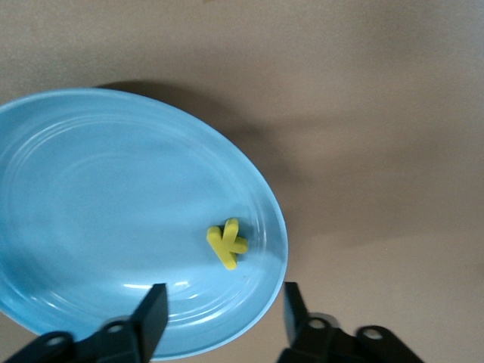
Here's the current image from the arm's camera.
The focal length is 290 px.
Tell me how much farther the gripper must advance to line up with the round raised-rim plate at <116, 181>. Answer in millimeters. 18 millimeters forward.
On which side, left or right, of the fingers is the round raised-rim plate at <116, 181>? My answer: left.
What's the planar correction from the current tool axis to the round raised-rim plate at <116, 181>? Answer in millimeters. It's 67 millimeters left and 63 millimeters up in the gripper's frame.
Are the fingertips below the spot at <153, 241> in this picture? Yes.
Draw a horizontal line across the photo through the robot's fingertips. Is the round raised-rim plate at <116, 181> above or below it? In the photo, the round raised-rim plate at <116, 181> is above the robot's fingertips.
